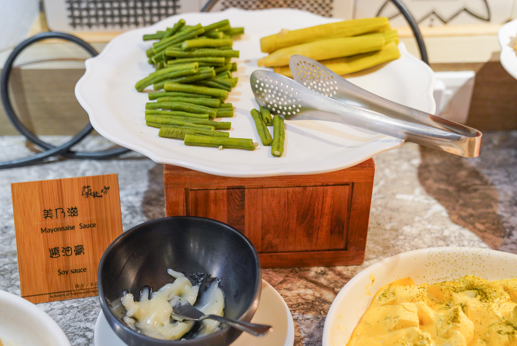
Length of the wooden display stand near (283, 211) (longest side) (cm)?
Answer: 20.1 cm
For my lab report, what is the width of the pile of green beans near (192, 84) (cm)?
Answer: 11.0 cm
Give an estimate of the overall length of the stainless steel tongs near (344, 102). Use cm.
Answer: 23.0 cm
Tell me how far it is between the stainless steel tongs near (344, 102) and the yellow bamboo shoot stick near (323, 32). Use cm.
Answer: 14.4 cm
I need the length of the white scalloped plate near (300, 135). Use cm.
Answer: 36.3 cm
